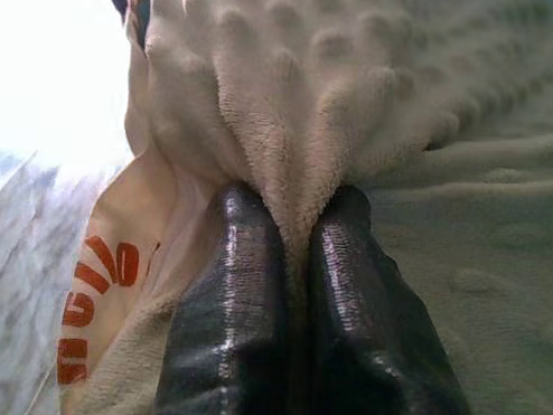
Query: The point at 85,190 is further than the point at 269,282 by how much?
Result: The point at 85,190 is farther by 0.857 meters.
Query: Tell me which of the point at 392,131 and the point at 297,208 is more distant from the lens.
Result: That would be the point at 392,131.
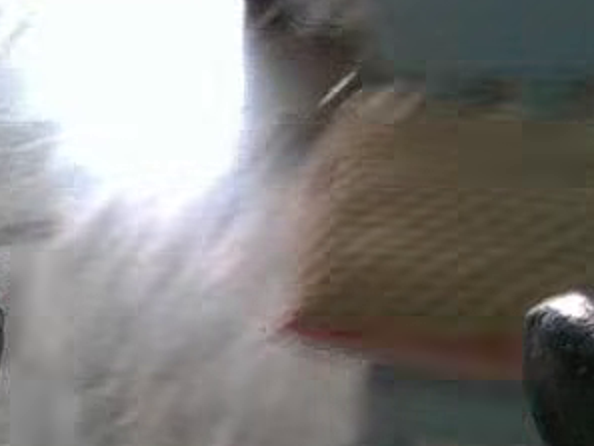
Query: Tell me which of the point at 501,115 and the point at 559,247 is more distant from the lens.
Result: That would be the point at 501,115.
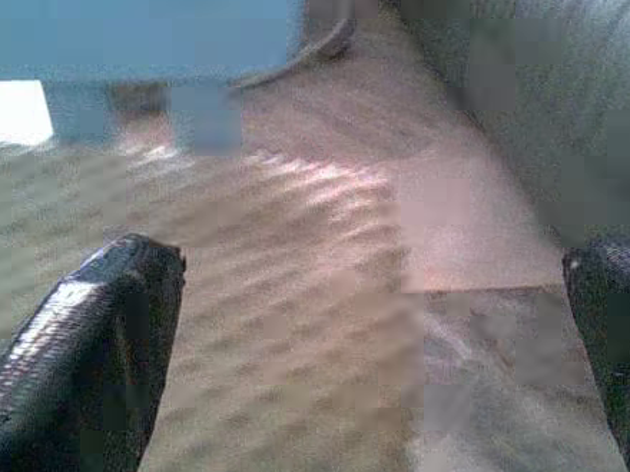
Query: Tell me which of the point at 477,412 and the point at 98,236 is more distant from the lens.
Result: That would be the point at 477,412.
